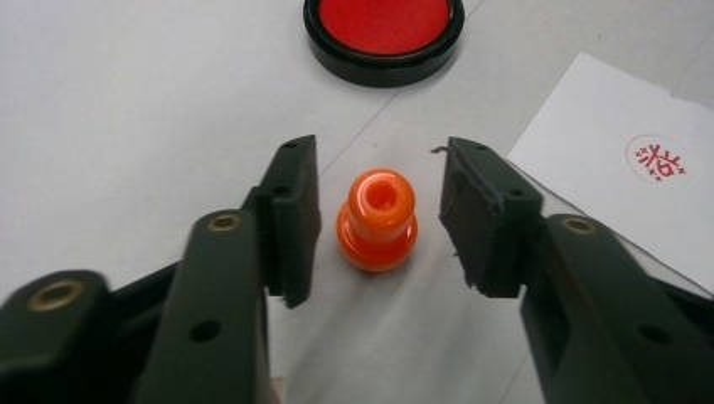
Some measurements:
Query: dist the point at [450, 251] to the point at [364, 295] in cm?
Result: 3.3 centimeters.
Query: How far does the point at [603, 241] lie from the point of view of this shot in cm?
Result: 6.5 centimeters.
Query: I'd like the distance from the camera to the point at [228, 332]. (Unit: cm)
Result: 4.7 centimeters.
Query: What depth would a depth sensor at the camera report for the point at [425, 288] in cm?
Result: 12.1 centimeters.
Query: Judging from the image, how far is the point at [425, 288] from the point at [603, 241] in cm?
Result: 6.4 centimeters.
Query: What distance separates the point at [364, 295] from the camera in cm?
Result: 12.0 centimeters.
